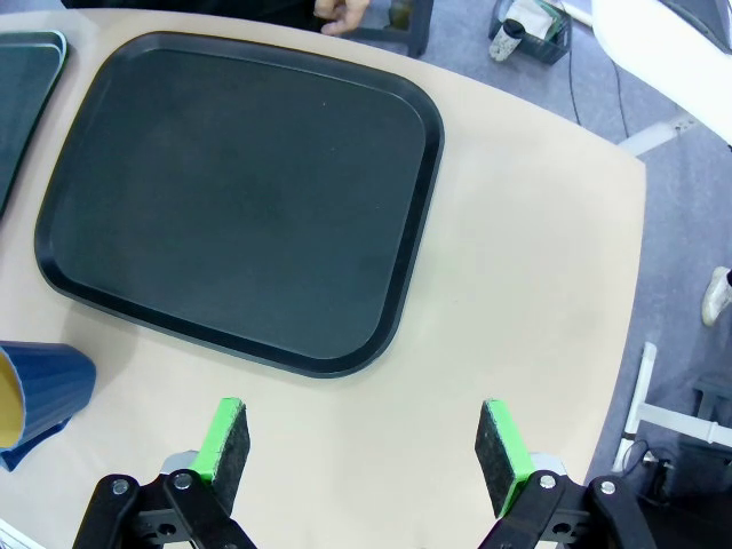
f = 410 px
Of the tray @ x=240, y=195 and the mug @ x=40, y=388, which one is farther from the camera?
My answer is the tray.
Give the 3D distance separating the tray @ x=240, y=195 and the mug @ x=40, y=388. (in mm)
Roughly 221 mm in a straight line.
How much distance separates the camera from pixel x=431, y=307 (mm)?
Maybe 342 mm.
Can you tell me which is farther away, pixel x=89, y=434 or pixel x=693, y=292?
Pixel x=693, y=292.
